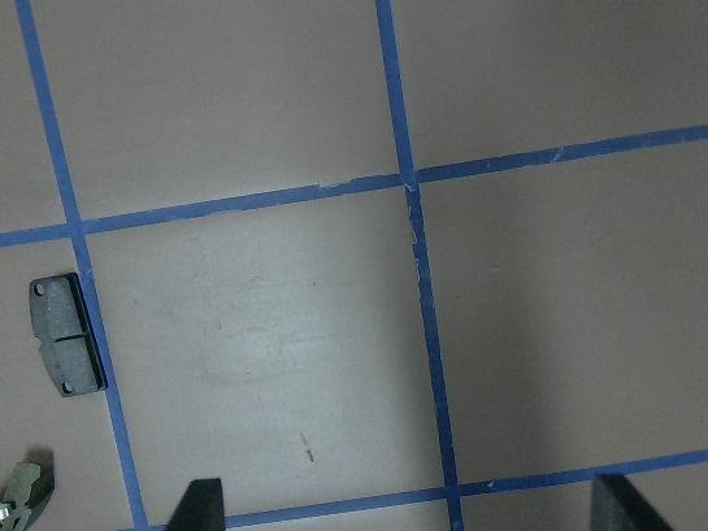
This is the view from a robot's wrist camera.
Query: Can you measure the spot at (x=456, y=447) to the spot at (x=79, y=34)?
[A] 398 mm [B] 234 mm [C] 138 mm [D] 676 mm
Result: [A]
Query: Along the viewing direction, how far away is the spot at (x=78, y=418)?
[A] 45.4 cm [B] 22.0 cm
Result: [A]
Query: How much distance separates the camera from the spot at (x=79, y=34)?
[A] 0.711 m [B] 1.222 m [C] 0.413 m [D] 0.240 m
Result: [C]
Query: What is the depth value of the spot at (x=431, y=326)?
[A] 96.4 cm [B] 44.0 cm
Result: [B]
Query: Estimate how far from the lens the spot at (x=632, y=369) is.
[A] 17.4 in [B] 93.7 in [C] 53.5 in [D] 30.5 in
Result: [A]
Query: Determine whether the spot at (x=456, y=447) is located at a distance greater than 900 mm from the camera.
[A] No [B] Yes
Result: [A]
